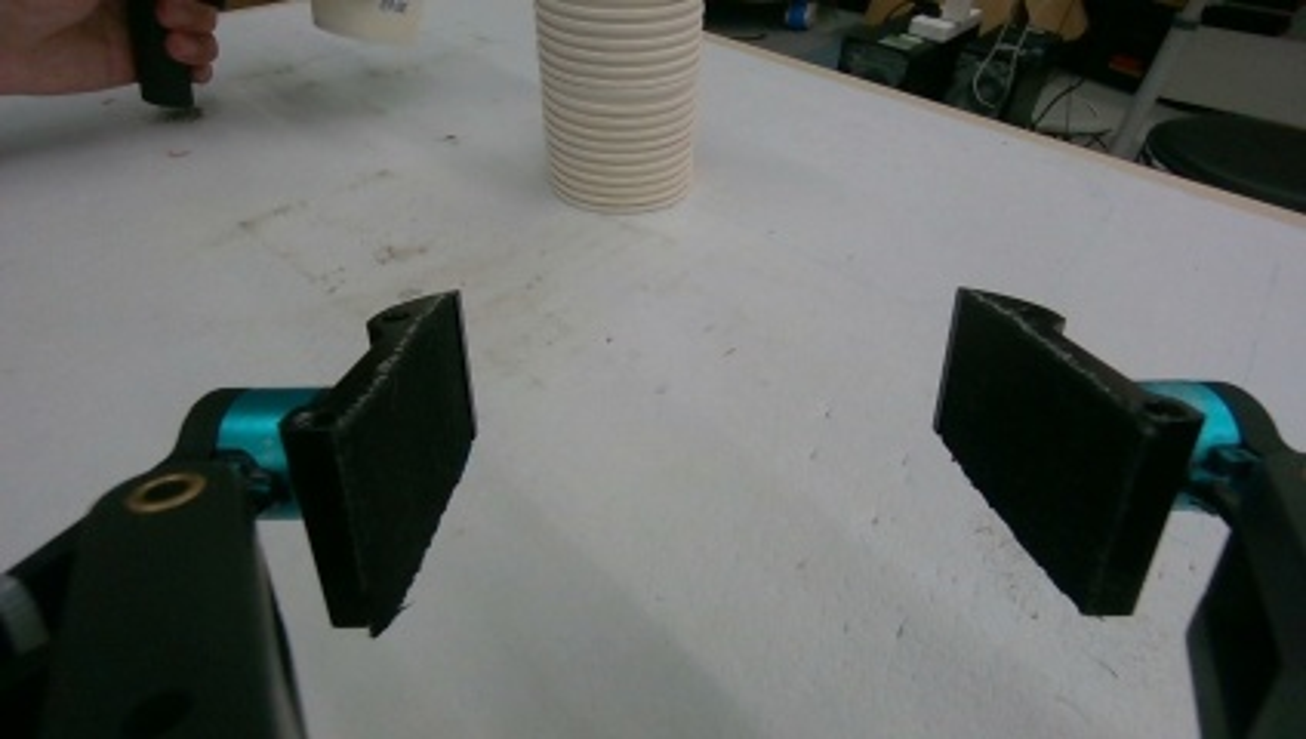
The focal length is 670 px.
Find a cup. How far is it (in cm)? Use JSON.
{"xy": [617, 44], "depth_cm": 26.3}
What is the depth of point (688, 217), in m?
0.31
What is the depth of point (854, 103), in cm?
42.5
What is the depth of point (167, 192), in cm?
31.2
